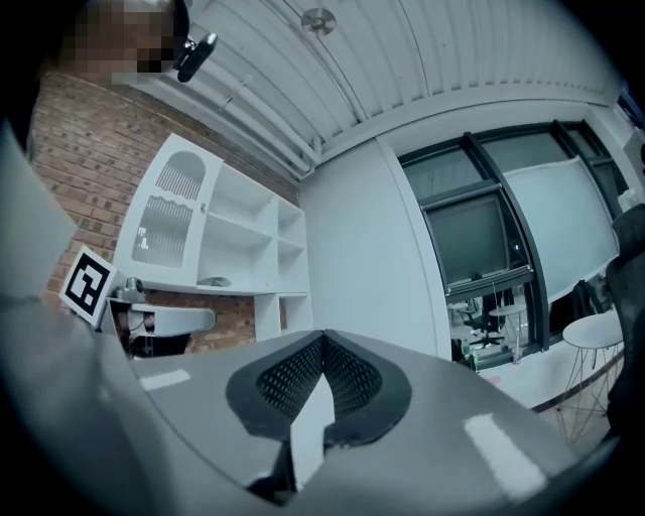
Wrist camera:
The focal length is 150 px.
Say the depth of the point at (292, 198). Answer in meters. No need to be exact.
Roughly 1.62 meters from the viewpoint.
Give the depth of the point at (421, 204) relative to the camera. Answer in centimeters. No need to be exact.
Around 117 centimeters.
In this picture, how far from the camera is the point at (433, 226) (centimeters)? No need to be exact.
Looks like 118 centimeters.
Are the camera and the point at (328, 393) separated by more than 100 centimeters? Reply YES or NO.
NO
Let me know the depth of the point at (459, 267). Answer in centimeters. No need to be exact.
Depth: 103 centimeters.
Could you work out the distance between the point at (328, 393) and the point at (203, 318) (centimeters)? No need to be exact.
I'd say 71 centimeters.
